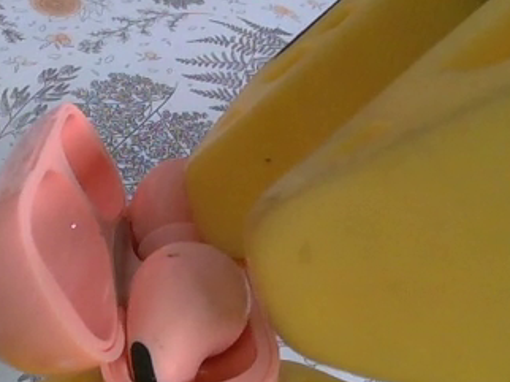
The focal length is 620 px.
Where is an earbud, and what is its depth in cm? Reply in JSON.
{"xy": [187, 309], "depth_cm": 7.1}
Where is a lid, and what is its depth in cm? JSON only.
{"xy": [37, 255], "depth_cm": 6.1}
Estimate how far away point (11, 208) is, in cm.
6.4
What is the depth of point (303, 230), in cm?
5.1
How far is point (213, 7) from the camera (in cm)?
53.0
